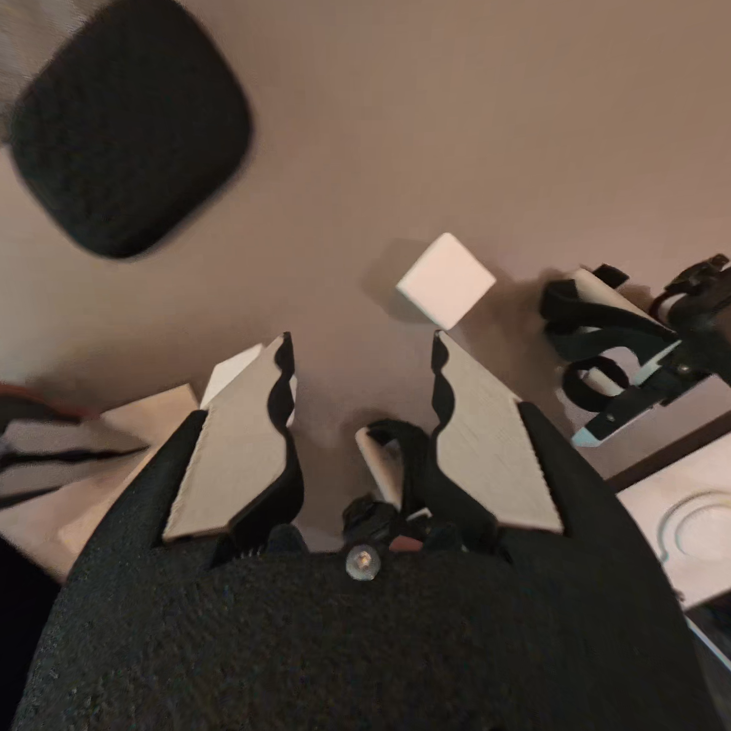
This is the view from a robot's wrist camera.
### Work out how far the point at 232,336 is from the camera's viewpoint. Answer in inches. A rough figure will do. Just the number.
11

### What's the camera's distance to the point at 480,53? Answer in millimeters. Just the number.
225

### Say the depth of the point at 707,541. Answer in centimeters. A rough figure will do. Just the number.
30

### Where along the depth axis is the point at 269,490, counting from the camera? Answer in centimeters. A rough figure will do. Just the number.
7

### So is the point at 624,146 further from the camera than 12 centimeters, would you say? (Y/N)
Y

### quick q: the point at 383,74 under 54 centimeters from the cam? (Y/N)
Y

